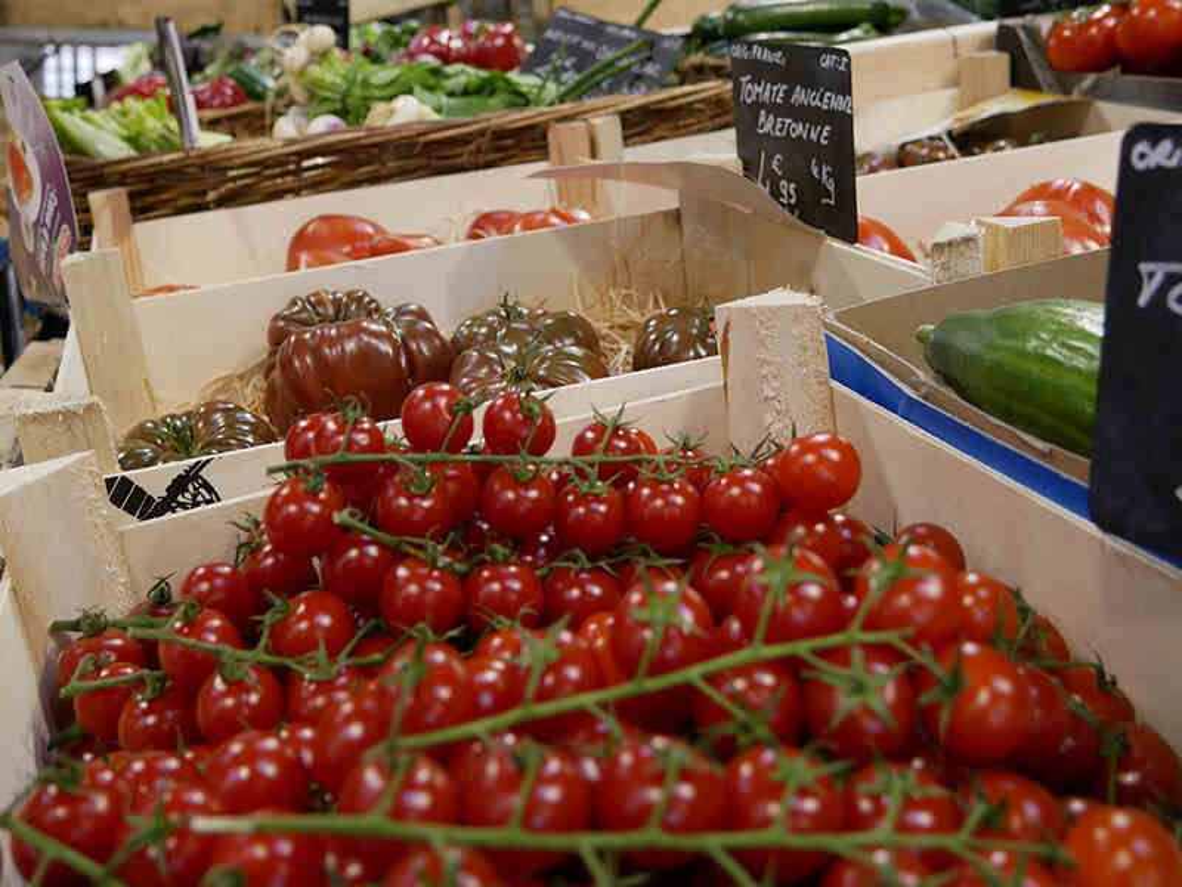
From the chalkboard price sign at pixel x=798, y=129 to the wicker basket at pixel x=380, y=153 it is 42.6 cm.
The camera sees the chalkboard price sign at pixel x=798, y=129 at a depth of 82.3 cm.
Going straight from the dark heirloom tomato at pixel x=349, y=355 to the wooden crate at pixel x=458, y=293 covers 16.6 cm.
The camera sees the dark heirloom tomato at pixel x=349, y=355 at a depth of 82.1 cm.
